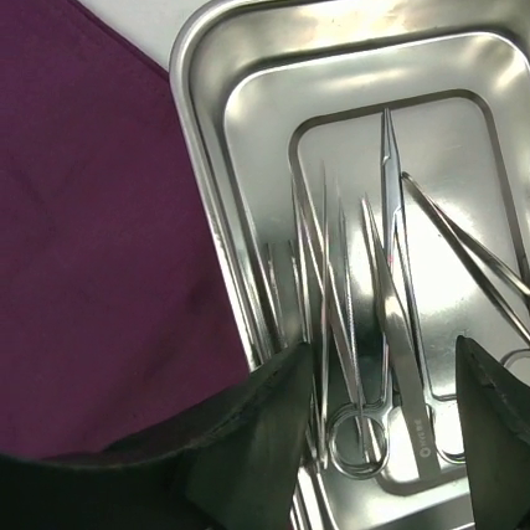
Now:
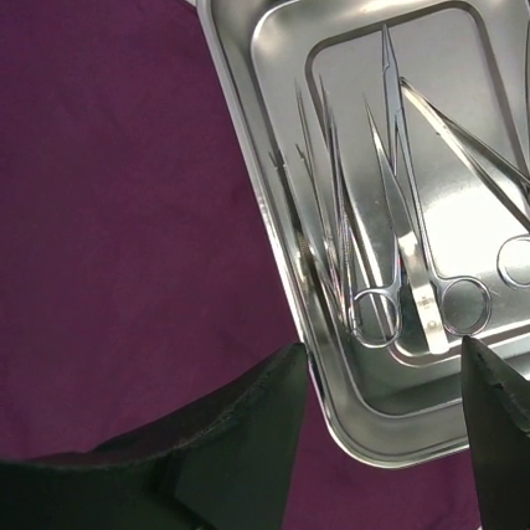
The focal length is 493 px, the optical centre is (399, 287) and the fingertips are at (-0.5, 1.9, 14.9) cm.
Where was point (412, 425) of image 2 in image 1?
out of view
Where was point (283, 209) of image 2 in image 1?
[257, 311]
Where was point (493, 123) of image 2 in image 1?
[497, 229]
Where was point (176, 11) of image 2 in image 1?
[131, 66]
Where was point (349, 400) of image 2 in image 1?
out of view
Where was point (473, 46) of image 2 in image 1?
[480, 141]
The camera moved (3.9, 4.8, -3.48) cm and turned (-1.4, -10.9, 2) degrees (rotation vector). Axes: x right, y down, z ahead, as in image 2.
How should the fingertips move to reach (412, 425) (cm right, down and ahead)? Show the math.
Match in image 1: out of view, so can't triangulate
Depth by eye ~ 24.4 cm
Right of the camera = (x - centre x) * depth / focal length = (412 - 399) * 24.4 / 493 = 0.6 cm
Down from the camera = (y - centre y) * depth / focal length = (425 - 287) * 24.4 / 493 = 6.8 cm
Offset = (right, down, depth) - fingertips = (0.6, 6.8, 24.4) - (-0.5, 1.9, 14.9) = (1.1, 4.9, 9.5) cm
Between the fingers? no
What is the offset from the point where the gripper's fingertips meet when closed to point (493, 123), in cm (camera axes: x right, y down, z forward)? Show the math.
Match in image 1: (497, 229)
Lens distortion: small
Corrected for the turn = (497, 229) rotated by (1.4, 10.9, -2) degrees = (598, 208)
Shift in x = 598 - 493 = 105 px
Pixels from centre = 598 - 399 = 199 px
Depth = (focal length * move right - pixels from centre * move ahead) / shift = (493 * 3.9 - 199 * (-3.48)) / 105 = (1922.7 - (-692.52)) / 105 = 2615.22 / 105 = 24.9 cm
Right of the camera = (x - centre x) * depth / focal length = (493 - 399) * 24.9 / 493 = 4.7 cm
Down from the camera = (y - centre y) * depth / focal length = (123 - 287) * 24.9 / 493 = -8.3 cm
Offset = (right, down, depth) - fingertips = (4.7, -8.3, 24.9) - (-0.5, 1.9, 14.9) = (5.2, -10.2, 10.0) cm
Between the fingers? no
